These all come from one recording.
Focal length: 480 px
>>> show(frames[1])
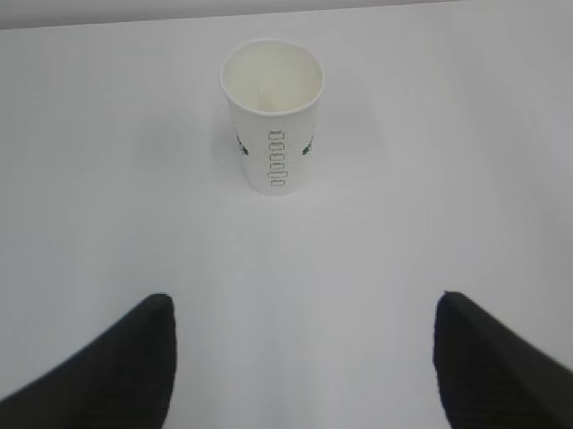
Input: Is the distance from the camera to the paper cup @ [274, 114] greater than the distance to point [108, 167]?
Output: Nope
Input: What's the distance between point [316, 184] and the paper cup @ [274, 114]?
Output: ~12.8 cm
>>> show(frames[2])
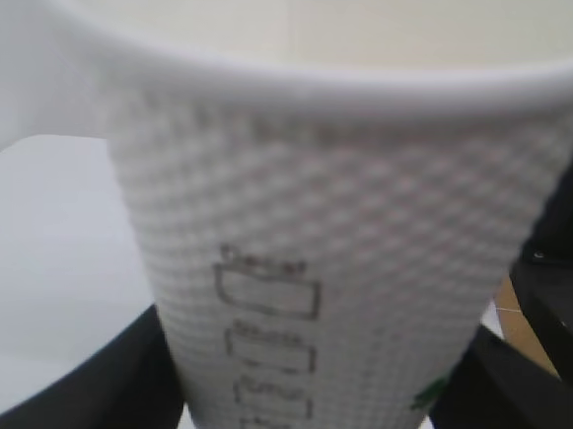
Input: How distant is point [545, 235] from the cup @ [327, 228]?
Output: ~39.3 cm
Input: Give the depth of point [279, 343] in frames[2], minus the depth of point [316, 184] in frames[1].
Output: -39.0 cm
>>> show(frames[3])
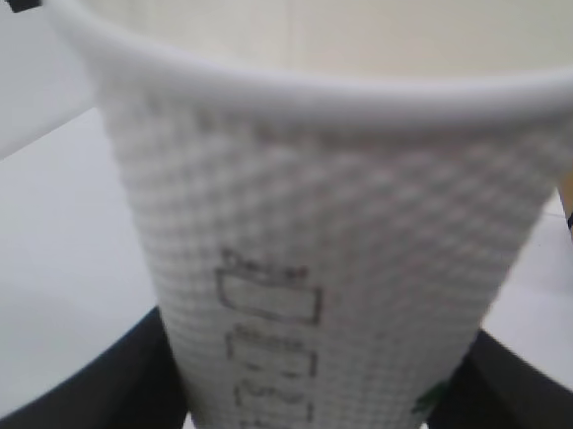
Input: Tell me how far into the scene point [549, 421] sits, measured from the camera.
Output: ~6.8 cm
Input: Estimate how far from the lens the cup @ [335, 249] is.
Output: ~5.8 cm
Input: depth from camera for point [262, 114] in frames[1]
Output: ~35.0 cm
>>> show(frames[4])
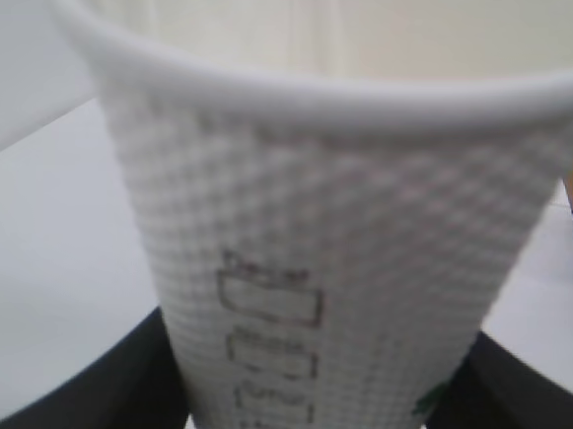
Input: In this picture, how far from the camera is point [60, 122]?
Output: ~62.1 cm
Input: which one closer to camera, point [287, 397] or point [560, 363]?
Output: Point [287, 397]
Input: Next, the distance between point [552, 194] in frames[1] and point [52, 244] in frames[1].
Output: ~45.1 cm
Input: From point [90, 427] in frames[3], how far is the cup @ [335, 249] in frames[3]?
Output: ~4.3 cm
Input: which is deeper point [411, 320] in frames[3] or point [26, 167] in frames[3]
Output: Point [26, 167] in frames[3]
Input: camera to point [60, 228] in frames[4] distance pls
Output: ~44.1 cm
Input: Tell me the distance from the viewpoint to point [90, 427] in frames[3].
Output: ~6.9 cm
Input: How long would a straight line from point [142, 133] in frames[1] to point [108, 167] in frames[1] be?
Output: ~5.2 cm
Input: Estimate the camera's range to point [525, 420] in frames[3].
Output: ~6.9 cm
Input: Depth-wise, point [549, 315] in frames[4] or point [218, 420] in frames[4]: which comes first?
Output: Point [218, 420] in frames[4]
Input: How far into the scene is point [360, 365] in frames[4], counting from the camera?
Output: ~7.1 cm
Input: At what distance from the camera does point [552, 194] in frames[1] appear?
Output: ~45.1 cm
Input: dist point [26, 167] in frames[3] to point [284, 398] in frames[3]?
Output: ~55.8 cm
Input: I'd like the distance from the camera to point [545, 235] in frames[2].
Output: ~39.6 cm
